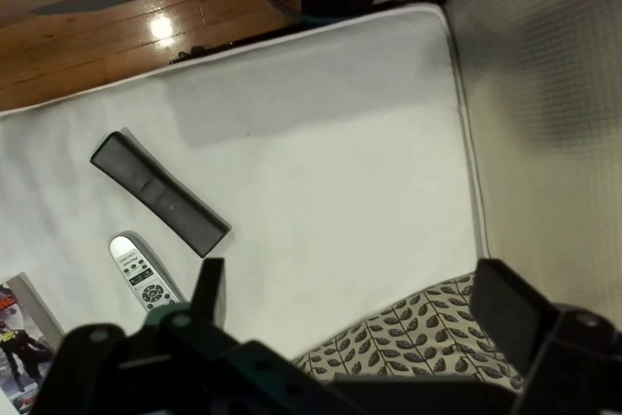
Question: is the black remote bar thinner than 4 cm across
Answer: No.

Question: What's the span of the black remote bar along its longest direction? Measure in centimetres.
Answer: 19.3 cm.

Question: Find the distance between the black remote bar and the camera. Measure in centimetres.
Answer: 58.5 cm.

